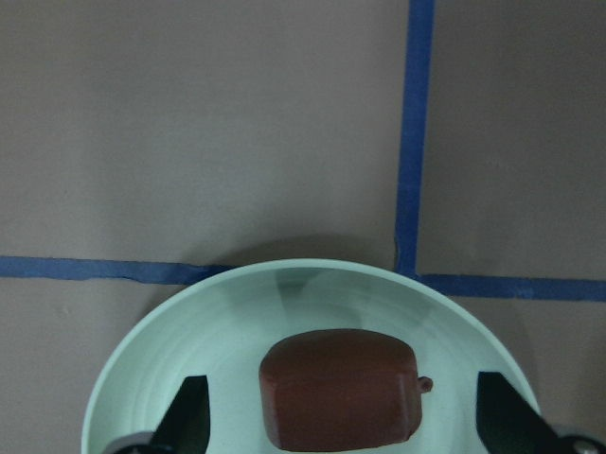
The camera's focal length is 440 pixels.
depth to the surface at (301, 63): 18 cm
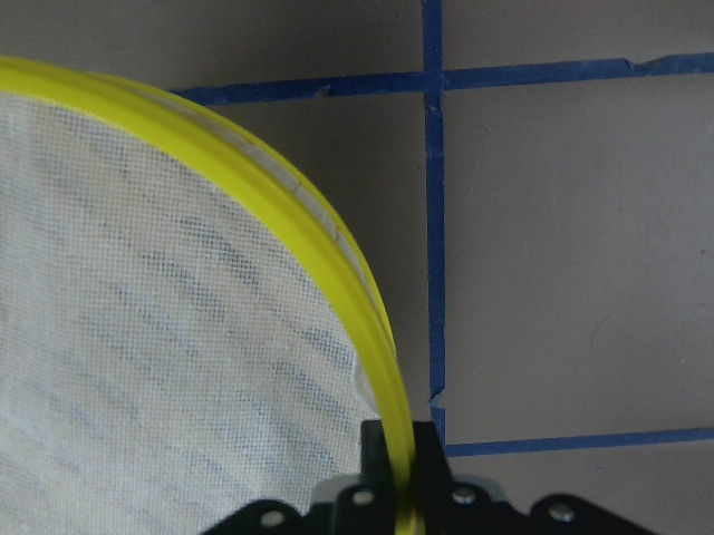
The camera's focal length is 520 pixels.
depth to the surface at (75, 487): 17 cm
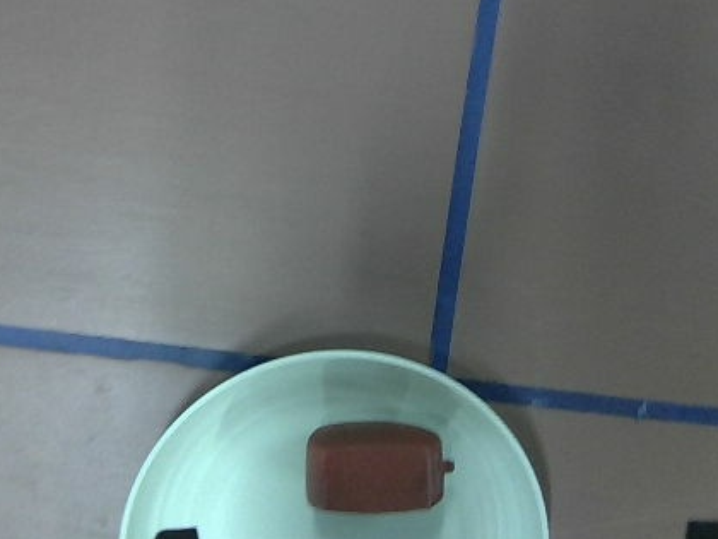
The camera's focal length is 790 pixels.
depth to the surface at (494, 57): 41 cm
